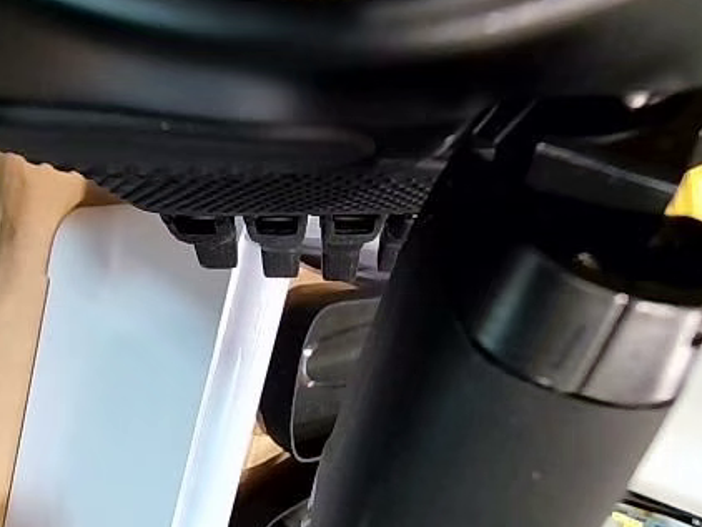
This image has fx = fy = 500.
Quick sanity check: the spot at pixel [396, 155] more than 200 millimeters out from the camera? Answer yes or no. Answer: no
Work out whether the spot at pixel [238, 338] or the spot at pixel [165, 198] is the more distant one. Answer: the spot at pixel [238, 338]
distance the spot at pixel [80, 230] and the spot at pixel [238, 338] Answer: 256 millimeters
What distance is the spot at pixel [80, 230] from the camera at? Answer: 451 millimeters
